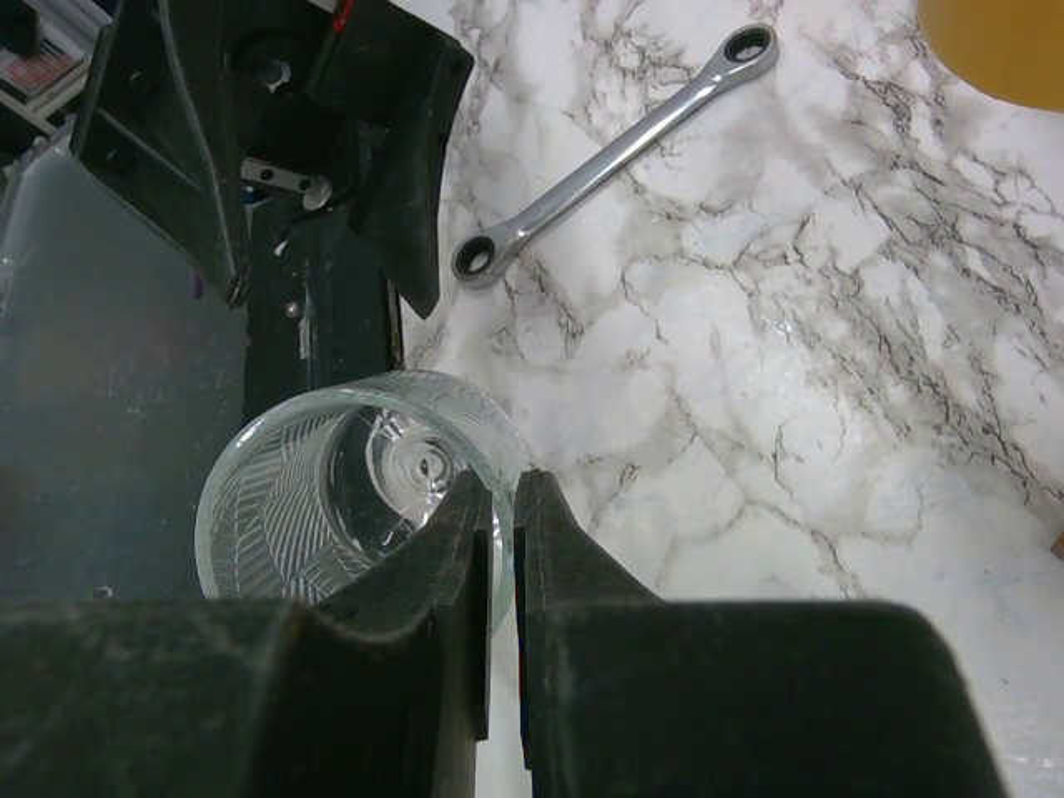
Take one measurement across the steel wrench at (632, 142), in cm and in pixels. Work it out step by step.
True size ≈ 23.0 cm
Edges: (457, 278), (773, 34)
Apparent size = √((773 - 457)² + (278 - 34)²) = 399 px
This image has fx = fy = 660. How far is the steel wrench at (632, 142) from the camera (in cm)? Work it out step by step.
Depth = focal length · true size / apparent size = 660 · 23.0 / 399 = 38.0 cm
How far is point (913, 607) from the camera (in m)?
0.246
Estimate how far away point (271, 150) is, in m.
0.293
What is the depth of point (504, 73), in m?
0.479
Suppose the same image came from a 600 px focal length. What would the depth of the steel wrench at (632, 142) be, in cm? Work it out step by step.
Depth = focal length · true size / apparent size = 600 · 23.0 / 399 = 34.6 cm
